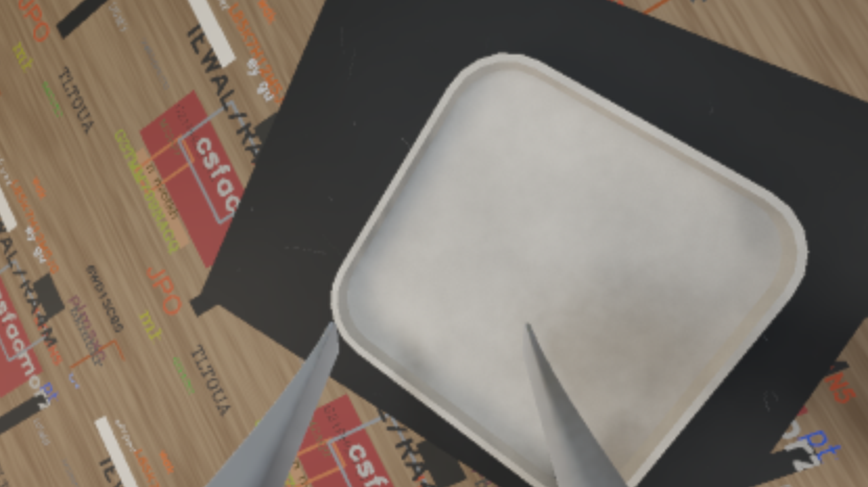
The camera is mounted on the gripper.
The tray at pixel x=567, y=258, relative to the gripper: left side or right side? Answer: right
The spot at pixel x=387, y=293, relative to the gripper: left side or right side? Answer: left
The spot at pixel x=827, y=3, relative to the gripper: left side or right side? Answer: right
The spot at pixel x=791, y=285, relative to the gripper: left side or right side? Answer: right
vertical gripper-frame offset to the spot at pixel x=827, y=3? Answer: up by 14.8 centimeters
